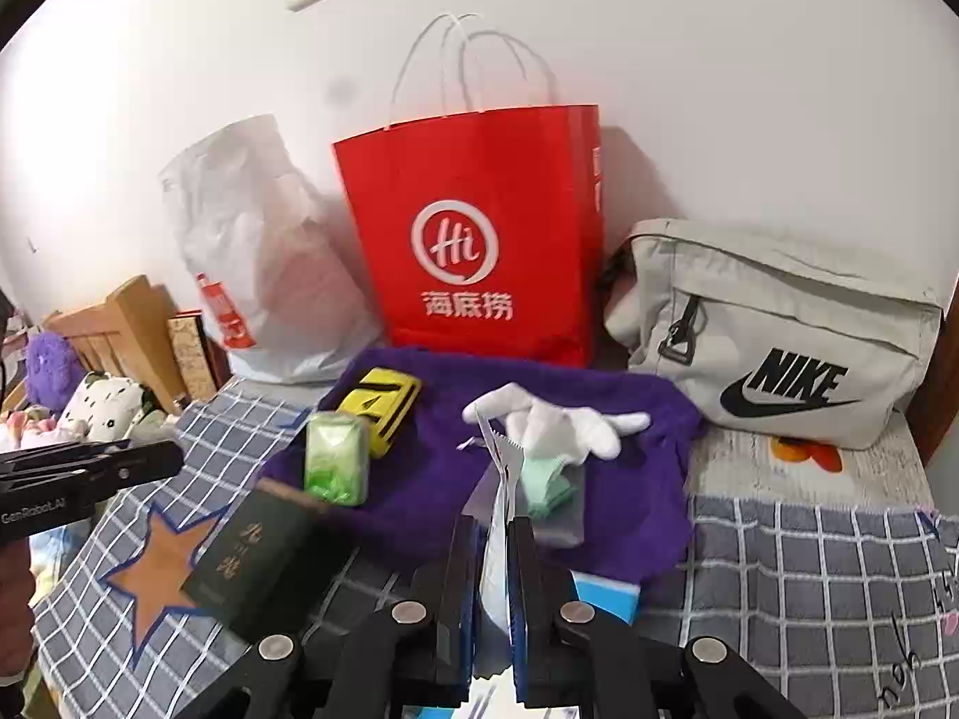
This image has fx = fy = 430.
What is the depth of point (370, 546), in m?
0.30
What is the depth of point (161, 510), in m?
0.37
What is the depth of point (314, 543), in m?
0.28
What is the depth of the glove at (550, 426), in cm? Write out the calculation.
True size: about 12.6 cm
Opposite edges: (465, 407), (619, 442)
Size in the image = sqrt((619 - 465)^2 + (442 - 407)^2) = 158 px
Distance from the camera = focal length * true size / size in the image = 430 * 12.6 / 158 = 34.3 cm
